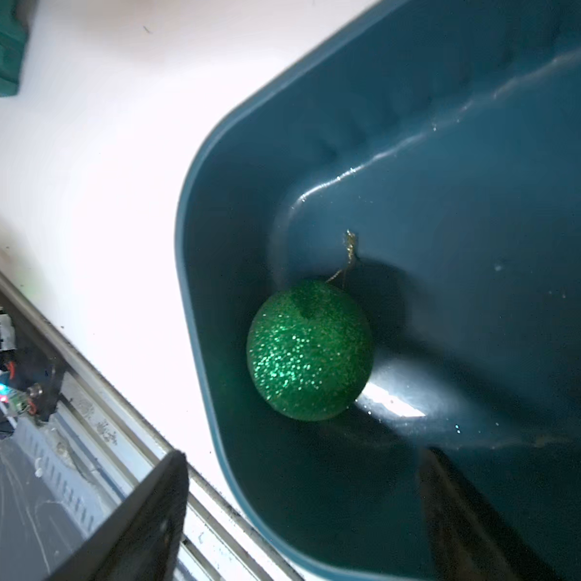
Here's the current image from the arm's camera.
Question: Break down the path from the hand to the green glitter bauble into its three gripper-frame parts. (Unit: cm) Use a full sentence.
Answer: To land the fingertips on the green glitter bauble, translate the gripper 0.5 centimeters right, 0.7 centimeters up and 5.1 centimeters forward.

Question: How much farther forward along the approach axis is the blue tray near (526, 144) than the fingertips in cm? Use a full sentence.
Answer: Along the tool axis, the blue tray sits beyond the tool tip by 8.7 centimeters.

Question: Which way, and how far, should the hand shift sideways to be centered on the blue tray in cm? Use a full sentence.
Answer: The sideways correction needed to align the end effector with the blue tray is 9.6 centimeters right.

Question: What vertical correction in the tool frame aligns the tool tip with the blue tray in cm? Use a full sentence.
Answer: In the end effector's frame, the blue tray's up/down displacement from the approach line is 7.6 centimeters up.

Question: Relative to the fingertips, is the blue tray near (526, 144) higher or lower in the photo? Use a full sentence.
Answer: The blue tray near (526, 144) is higher in the photo.

